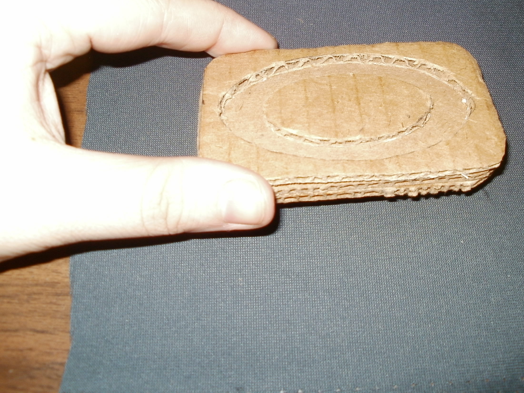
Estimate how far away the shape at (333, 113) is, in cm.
19.7
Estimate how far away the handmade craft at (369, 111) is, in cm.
19.7
